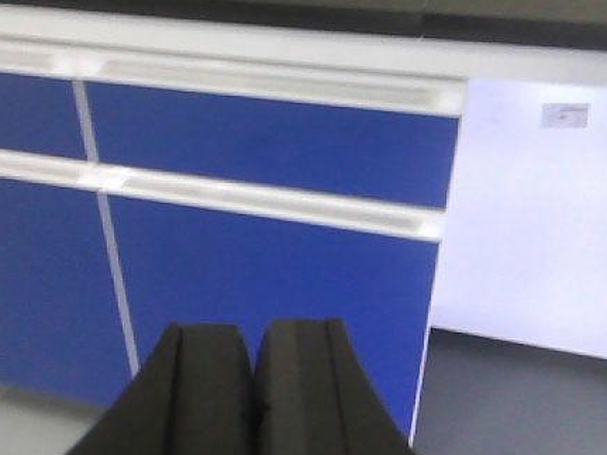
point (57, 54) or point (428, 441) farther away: point (428, 441)
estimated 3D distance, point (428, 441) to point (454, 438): 0.038m
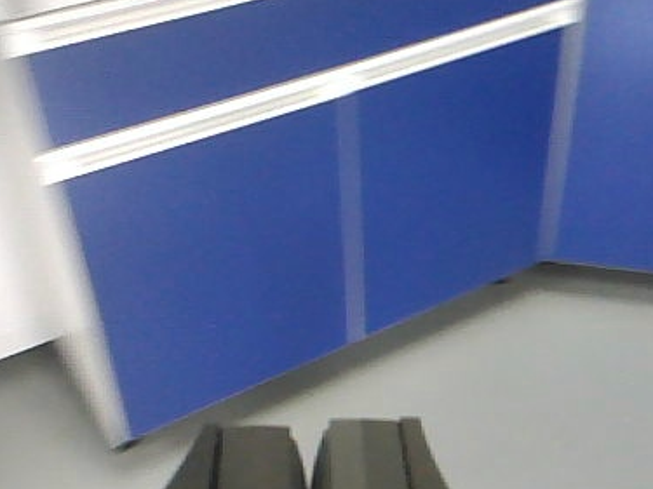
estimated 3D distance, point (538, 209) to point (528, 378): 0.269m
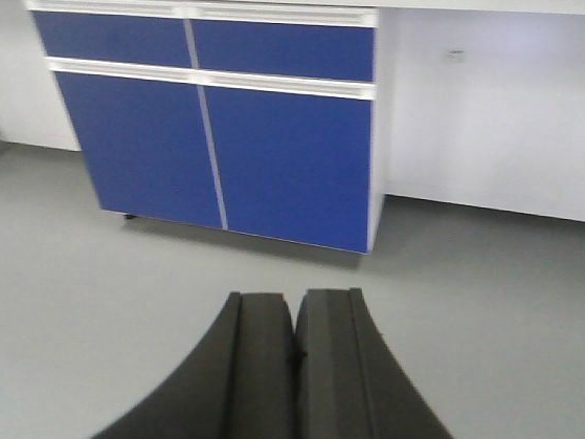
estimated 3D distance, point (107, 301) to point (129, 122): 0.445m
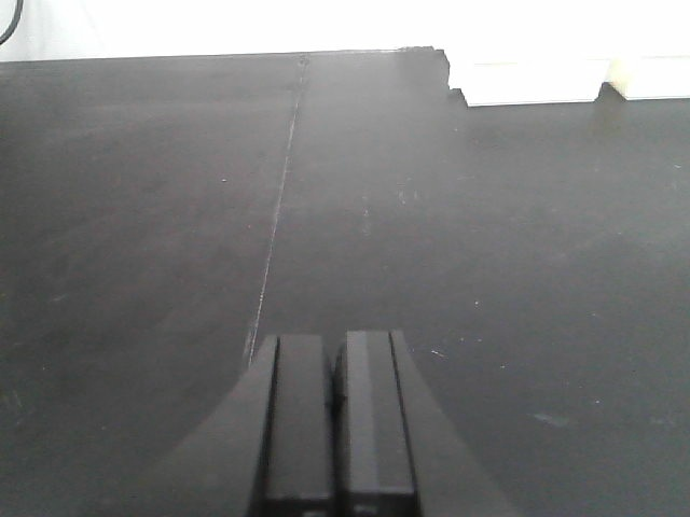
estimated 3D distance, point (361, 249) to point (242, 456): 0.300m
